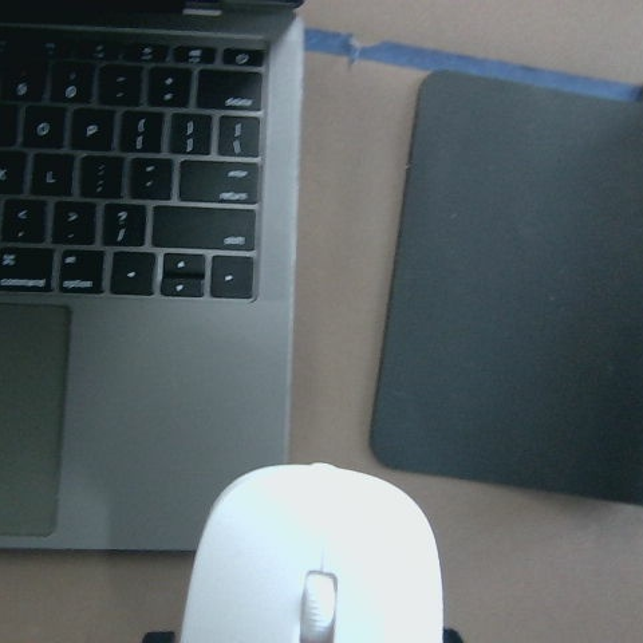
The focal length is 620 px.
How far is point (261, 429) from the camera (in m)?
0.24
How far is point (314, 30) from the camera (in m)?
0.26
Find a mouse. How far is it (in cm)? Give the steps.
Position in the image: (316, 552)
Edges: (196, 553), (437, 553)
Apparent size = 437 − 196 = 241 px
Actual size ≈ 5.3 cm
Distance = focal length × actual size ÷ apparent size = 620 × 5.3 ÷ 241 = 13.6 cm
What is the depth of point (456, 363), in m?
0.25
